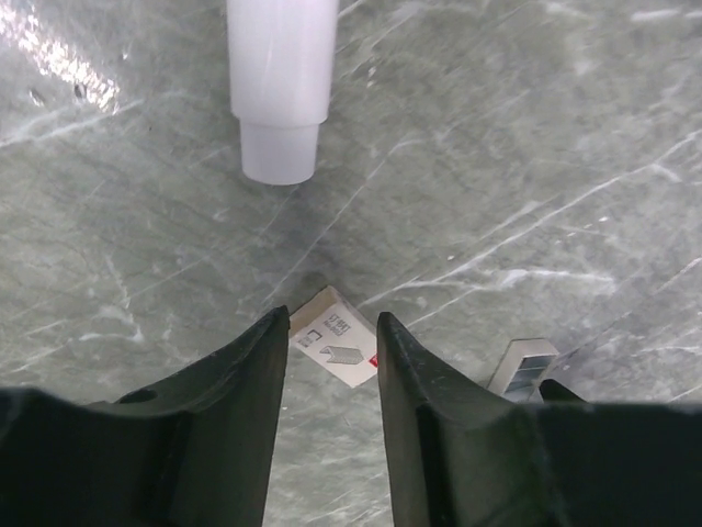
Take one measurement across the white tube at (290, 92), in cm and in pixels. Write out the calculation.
Actual size ≈ 2.9 cm
Endpoints: (231, 92), (329, 92)
Size in pixels = 329 - 231 = 98 px
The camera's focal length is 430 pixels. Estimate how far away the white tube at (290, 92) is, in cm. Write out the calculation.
Depth = focal length × actual size / size in pixels = 430 × 2.9 / 98 = 12.7 cm
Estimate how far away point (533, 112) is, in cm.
18.8
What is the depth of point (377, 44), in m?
0.15
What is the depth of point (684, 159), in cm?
23.3
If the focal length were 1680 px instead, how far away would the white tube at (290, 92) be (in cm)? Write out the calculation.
Depth = focal length × actual size / size in pixels = 1680 × 2.9 / 98 = 49.7 cm
